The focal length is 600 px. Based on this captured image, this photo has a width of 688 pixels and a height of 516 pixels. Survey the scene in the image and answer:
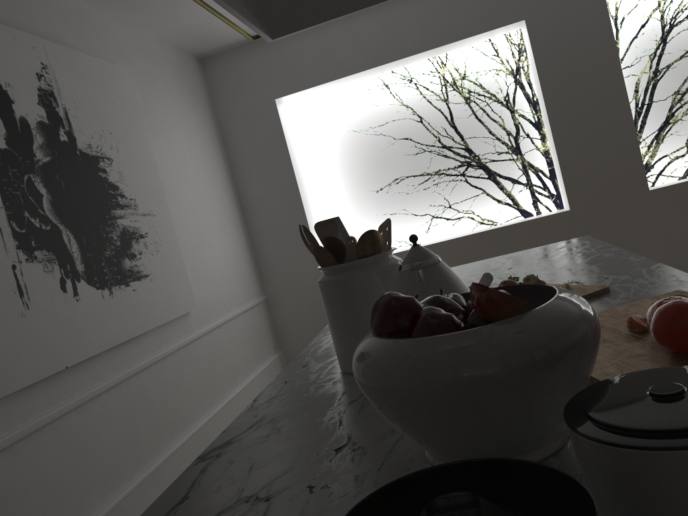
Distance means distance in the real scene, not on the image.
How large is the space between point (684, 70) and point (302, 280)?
9.83 ft

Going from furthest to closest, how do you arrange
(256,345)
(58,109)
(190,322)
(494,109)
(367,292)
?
(494,109)
(256,345)
(190,322)
(58,109)
(367,292)

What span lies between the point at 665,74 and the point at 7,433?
4.33 metres

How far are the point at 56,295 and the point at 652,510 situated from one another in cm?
220

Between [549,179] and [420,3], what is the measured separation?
1522mm

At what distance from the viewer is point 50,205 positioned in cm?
229

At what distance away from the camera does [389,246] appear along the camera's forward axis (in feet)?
3.80

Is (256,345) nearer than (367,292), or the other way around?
(367,292)

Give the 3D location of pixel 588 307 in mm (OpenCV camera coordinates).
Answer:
(251, 51, 611)

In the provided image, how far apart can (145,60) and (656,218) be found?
329 cm

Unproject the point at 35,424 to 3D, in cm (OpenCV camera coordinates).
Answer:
(-104, 56, 200)

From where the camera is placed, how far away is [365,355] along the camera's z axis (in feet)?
2.08

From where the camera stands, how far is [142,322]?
2.70 meters

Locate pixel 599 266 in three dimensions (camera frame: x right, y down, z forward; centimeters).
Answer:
(66, 2, 154)

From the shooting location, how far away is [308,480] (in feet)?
2.32

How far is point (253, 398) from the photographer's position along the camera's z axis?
12.1 ft

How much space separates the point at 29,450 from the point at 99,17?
7.15ft

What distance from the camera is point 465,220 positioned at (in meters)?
4.44

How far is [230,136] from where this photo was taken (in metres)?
4.29

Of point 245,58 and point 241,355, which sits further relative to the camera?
point 245,58

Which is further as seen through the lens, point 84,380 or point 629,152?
point 629,152

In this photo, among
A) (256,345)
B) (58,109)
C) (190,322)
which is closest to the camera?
(58,109)

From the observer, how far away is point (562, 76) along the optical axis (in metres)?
3.82
